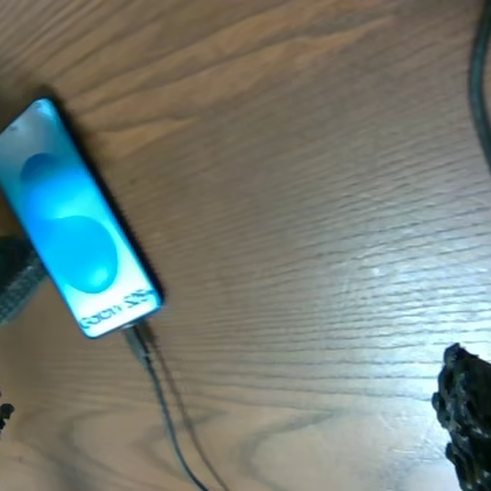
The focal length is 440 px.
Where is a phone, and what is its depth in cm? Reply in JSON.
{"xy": [55, 192], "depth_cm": 30.0}
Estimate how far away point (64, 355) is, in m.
0.381
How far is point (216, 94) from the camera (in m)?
0.224
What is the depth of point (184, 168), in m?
0.250
